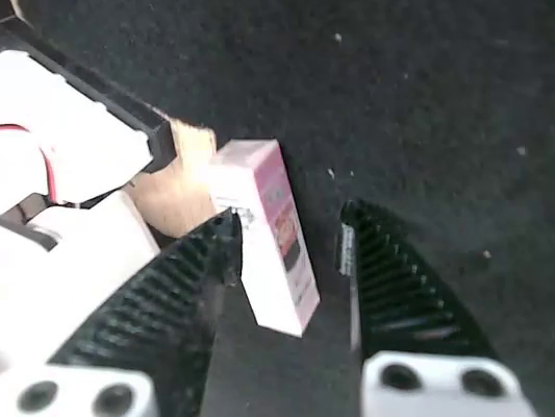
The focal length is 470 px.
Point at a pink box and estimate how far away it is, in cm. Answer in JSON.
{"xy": [248, 179], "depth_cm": 12.0}
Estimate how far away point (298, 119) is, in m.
0.123
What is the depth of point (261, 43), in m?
0.115
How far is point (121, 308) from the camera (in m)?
0.095
